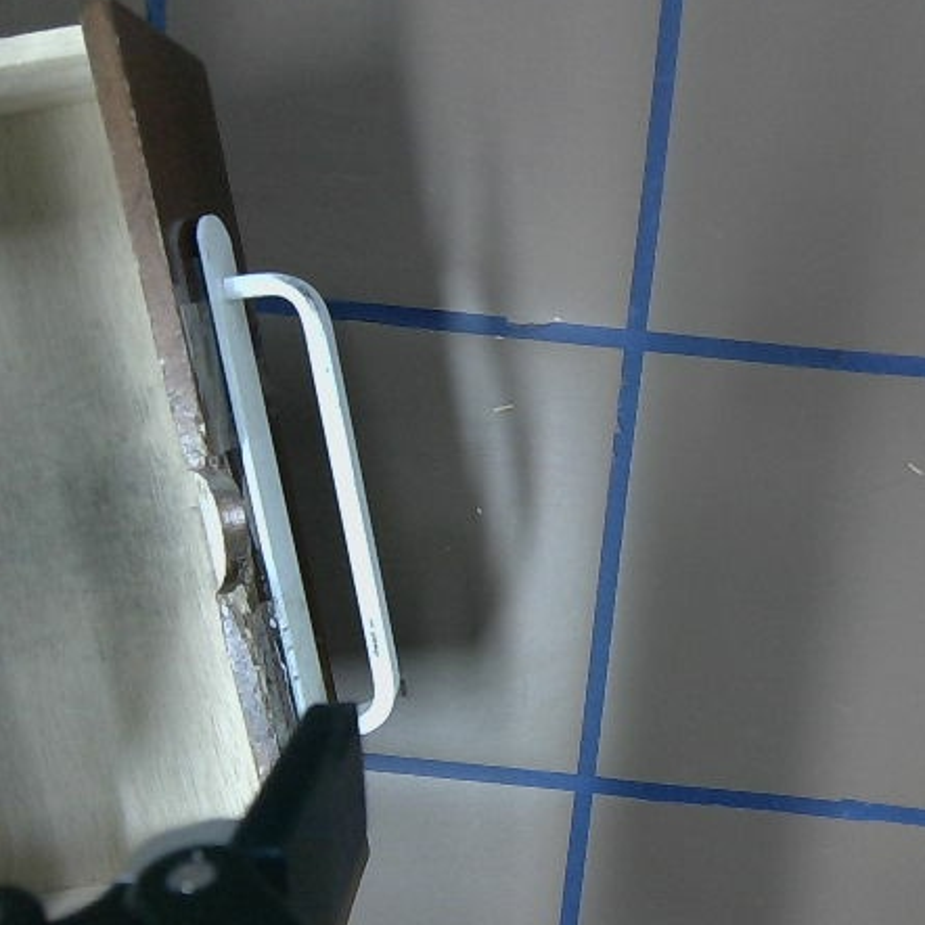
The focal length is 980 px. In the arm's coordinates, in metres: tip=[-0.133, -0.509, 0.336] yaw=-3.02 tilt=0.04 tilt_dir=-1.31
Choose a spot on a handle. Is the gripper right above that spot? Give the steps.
Handle: at (350, 490)
Going straight down, the gripper lands at: (626, 453)
Error right in the picture ≈ -0.097 m
Error up in the picture ≈ 0.009 m (measured in the arm's xy plane; from this camera angle, the point appears below the landing spot)
Picture right, in the arm's axes = (cos(yaw), sin(yaw)) = (cos(-3.02), sin(-3.02)) = (-0.993, -0.121)
Picture up, in the arm's axes = (-sin(yaw), cos(yaw)) = (0.121, -0.993)
Move = error right × picture right + error up × picture up = -0.097 × (-0.993, -0.121) + 0.009 × (0.121, -0.993) = (0.097, 0.003) m
Target = tip + move = (-0.133, -0.509) + (0.097, 0.003) = (-0.036, -0.506) m
Length of the move = √(0.097² + 0.003²) = 0.097 m
Lined up (within 0.02 m)? 0.097 ≥ 0.02, so no
